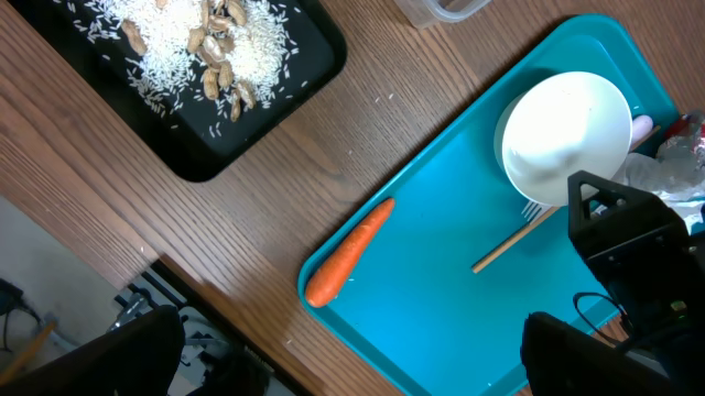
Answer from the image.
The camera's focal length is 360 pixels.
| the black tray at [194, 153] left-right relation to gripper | left |
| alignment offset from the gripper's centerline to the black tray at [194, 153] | left 15 centimeters, down 4 centimeters |
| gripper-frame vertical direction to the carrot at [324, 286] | down |
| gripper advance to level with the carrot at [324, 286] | 21 centimeters |
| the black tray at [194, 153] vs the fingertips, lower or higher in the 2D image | higher |
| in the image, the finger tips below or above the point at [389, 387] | above |
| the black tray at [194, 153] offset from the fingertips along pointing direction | 26 centimeters |
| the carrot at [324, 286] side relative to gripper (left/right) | left |
